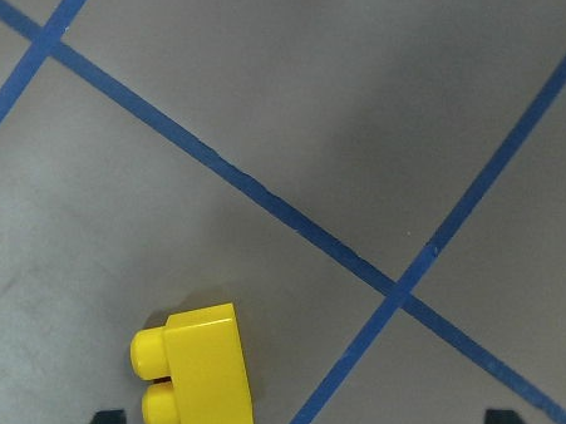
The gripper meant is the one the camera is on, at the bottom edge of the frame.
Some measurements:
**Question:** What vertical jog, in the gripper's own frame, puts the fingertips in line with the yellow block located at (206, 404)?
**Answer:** Down 6.0 cm.

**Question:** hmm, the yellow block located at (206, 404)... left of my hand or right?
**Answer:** Left.

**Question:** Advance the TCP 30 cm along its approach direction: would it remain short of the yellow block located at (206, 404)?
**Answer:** Nope.

